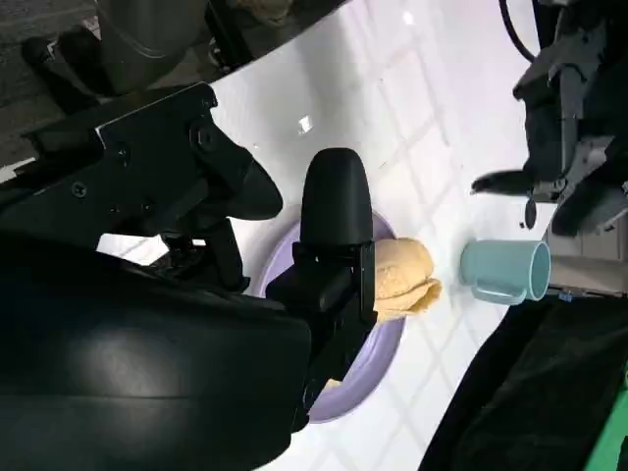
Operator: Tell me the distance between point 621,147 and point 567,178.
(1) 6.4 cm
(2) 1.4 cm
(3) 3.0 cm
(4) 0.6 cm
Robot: 3
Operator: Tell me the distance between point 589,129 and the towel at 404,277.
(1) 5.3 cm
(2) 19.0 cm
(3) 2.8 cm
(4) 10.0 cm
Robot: 2
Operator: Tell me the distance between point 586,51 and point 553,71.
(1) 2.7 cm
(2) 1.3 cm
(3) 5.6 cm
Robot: 1
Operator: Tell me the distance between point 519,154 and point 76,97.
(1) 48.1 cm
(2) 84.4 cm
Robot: 2
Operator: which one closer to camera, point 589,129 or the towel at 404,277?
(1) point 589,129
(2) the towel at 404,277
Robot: 1
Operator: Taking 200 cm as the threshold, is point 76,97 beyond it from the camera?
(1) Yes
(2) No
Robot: 2
